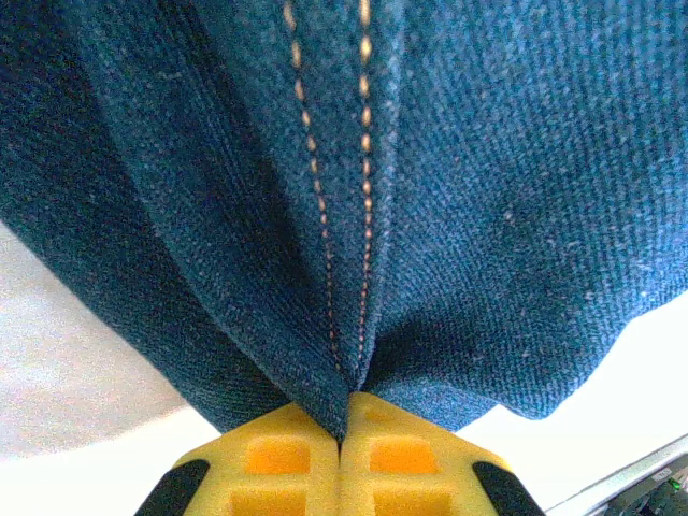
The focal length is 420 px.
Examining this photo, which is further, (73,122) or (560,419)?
(560,419)

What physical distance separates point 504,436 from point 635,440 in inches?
7.95

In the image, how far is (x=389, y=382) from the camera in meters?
0.102

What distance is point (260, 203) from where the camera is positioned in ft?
0.251

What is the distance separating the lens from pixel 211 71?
6.6cm

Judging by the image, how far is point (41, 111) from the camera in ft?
0.208

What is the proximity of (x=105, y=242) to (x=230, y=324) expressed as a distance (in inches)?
1.02

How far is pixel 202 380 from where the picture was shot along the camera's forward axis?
0.281 ft

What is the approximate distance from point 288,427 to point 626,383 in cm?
25.5

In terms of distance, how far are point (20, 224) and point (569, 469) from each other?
0.982ft

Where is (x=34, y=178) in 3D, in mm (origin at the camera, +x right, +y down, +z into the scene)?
(-48, -13, 66)

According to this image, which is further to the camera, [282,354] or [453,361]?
[453,361]

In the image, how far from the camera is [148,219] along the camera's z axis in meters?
0.075

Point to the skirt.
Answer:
[484, 215]

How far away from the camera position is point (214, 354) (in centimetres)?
8.4

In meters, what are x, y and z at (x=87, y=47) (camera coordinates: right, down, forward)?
(-0.036, -0.030, 0.060)

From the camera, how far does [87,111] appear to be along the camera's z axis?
67 mm

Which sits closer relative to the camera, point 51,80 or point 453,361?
point 51,80
